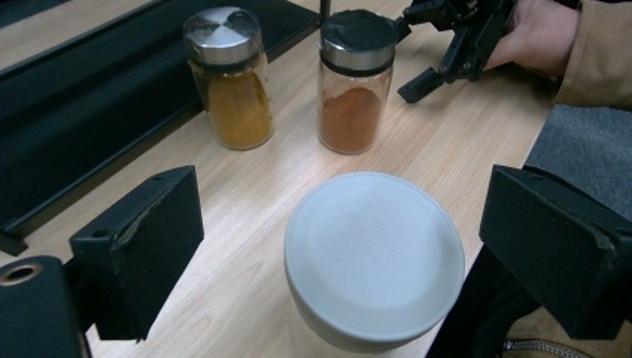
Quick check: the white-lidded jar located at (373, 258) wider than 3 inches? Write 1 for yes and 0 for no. 0
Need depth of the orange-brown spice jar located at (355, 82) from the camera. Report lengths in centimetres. 20.9 centimetres.
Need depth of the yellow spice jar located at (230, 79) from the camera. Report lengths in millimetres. 209 millimetres.
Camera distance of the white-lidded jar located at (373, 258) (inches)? 3.4 inches.
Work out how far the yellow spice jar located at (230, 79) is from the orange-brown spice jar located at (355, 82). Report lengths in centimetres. 8.1 centimetres.
